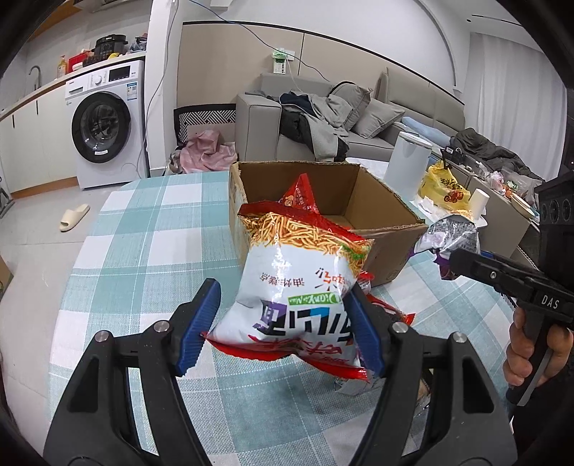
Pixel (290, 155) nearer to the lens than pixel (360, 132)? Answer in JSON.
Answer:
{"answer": true}
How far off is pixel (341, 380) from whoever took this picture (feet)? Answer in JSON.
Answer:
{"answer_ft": 0.7}
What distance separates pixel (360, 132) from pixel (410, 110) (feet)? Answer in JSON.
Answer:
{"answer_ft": 4.2}
